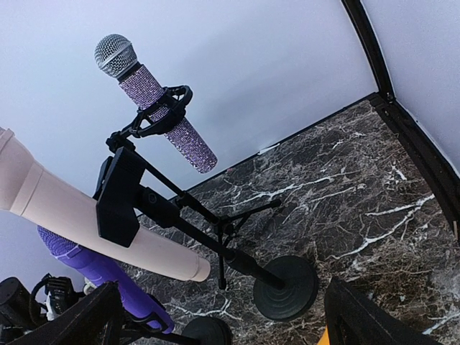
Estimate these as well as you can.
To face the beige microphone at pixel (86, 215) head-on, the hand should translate 0.087 metres to the left and 0.003 metres up.
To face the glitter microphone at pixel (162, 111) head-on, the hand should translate 0.079 metres to the left and 0.028 metres up.
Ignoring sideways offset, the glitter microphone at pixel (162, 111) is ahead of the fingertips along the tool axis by 0.240 metres.
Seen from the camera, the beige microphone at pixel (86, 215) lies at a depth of 0.138 metres.
